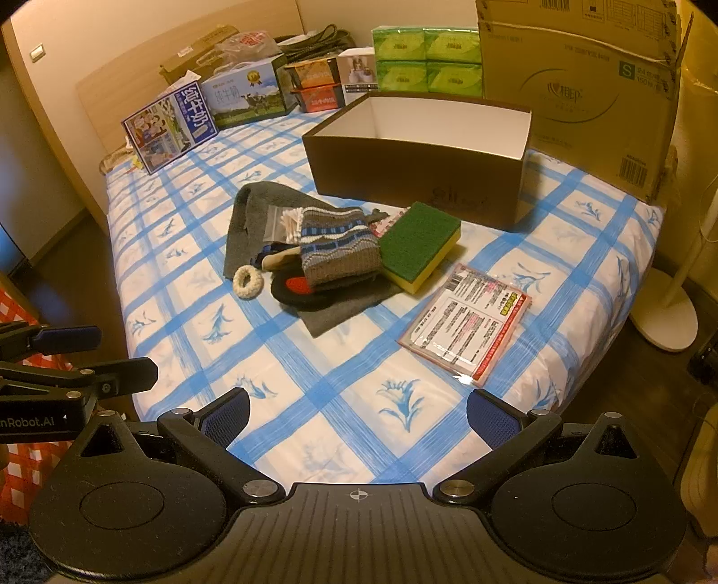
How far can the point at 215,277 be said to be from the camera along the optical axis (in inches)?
19.30

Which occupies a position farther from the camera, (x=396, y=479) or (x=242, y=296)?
(x=242, y=296)

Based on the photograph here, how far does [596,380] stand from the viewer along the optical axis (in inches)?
29.80

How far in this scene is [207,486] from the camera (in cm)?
5.4

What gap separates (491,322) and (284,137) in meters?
0.74

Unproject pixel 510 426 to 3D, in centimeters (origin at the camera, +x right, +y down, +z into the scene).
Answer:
(5.0, 3.9, 9.8)

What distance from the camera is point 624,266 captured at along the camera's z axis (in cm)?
36.7

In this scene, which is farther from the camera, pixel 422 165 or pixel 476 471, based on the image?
pixel 422 165

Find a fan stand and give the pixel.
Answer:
(664, 314)

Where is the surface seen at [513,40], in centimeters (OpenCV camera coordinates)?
(29.6, -51.1, 43.3)

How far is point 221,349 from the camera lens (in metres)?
0.40

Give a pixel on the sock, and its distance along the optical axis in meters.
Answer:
[335,252], 0.391 meters

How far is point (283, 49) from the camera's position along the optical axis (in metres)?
1.23

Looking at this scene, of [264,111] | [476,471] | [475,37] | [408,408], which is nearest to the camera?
[476,471]

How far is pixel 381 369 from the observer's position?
348 millimetres

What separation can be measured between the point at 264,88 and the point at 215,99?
19.3 centimetres

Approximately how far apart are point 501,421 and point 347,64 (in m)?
0.93

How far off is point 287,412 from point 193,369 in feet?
0.49

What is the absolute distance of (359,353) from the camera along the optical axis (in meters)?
0.36
